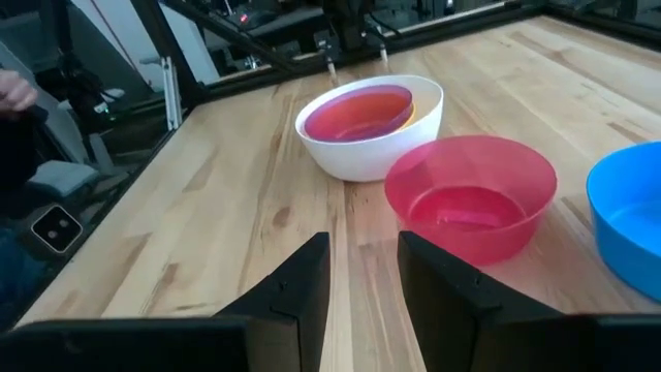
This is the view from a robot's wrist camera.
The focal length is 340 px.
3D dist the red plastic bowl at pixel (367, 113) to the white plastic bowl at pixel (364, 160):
11.3 centimeters
